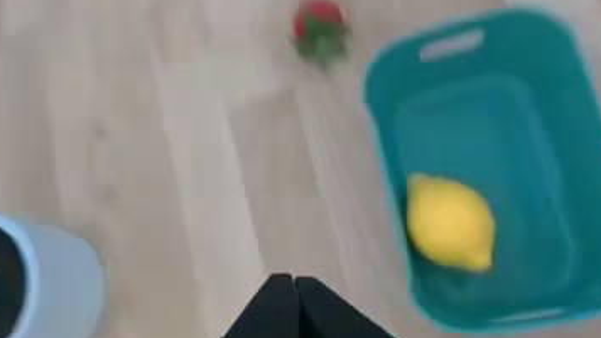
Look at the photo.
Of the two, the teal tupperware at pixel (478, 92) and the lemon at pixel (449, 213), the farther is the teal tupperware.
